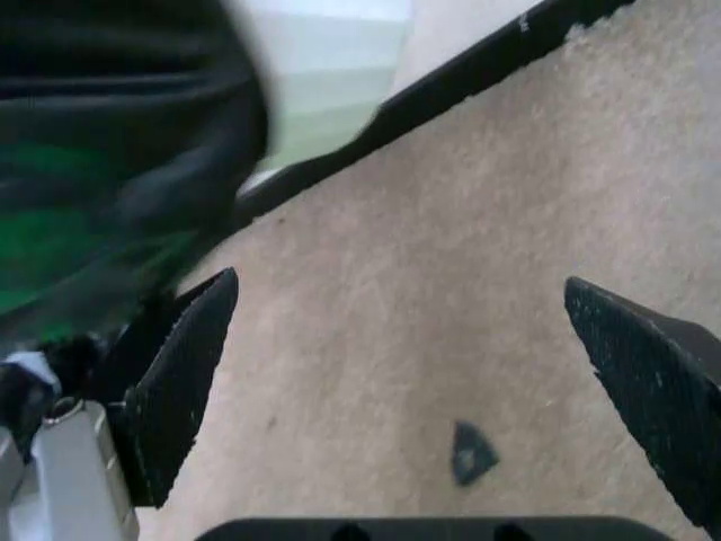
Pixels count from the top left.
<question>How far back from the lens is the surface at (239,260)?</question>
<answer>0.718 meters</answer>
